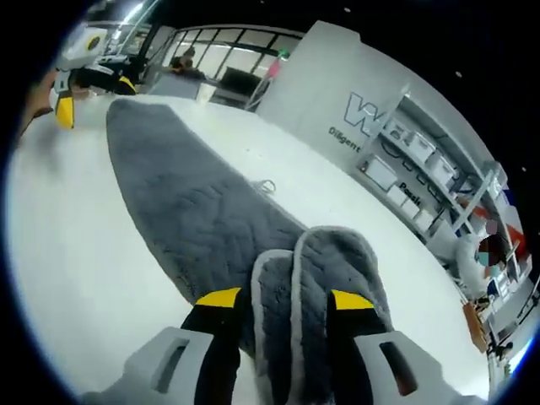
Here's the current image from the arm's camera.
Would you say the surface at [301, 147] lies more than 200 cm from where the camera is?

No

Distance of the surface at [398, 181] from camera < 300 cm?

Yes

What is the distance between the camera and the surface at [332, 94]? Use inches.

82.4 in

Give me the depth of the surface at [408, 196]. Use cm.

210.1 cm

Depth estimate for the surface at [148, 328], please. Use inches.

2.7 in

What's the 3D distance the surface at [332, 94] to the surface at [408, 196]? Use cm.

184.6 cm

